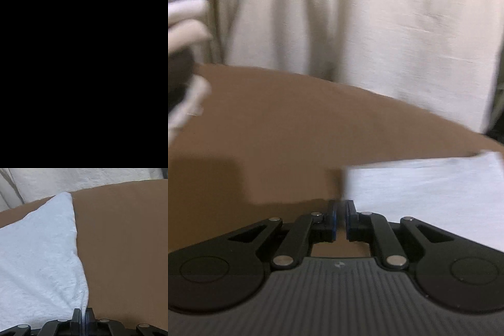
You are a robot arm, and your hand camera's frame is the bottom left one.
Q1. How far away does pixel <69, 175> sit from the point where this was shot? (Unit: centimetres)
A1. 61

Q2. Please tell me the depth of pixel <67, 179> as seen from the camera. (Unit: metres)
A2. 0.62

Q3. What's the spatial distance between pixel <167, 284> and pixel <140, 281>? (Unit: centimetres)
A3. 3

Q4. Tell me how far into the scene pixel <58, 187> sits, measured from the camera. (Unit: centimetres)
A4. 64

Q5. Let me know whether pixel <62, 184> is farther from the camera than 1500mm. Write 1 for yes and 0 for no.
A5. 0

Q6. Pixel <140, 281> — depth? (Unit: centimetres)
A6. 17

